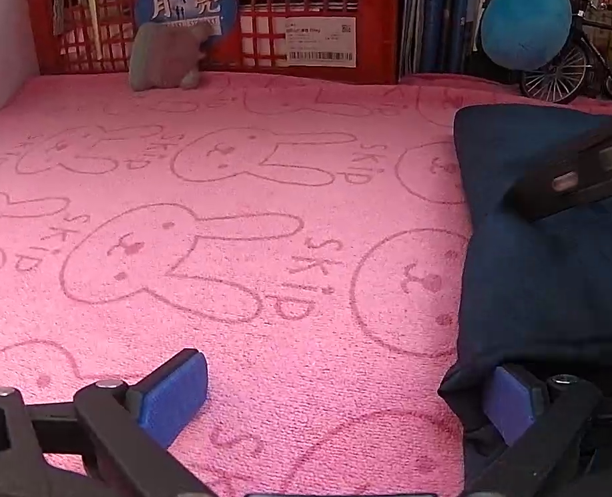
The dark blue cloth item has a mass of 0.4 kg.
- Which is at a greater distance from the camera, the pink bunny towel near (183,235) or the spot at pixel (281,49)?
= spot at pixel (281,49)
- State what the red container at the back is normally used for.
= It is normally used for holding and storing items.
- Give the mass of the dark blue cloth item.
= The dark blue cloth item has a mass of 0.4 kg.
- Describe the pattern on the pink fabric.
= It has outlined bunny faces with long ears and the word "skip" repeated across it.
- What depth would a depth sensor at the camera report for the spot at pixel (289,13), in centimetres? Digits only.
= 36.6
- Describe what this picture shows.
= A gripper reaches over a pink surface with a dark blue cloth item on the right, and a red basket, a small plush toy, a blue round object and a miniature bicycle at the back.
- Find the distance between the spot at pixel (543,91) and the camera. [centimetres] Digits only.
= 34.7
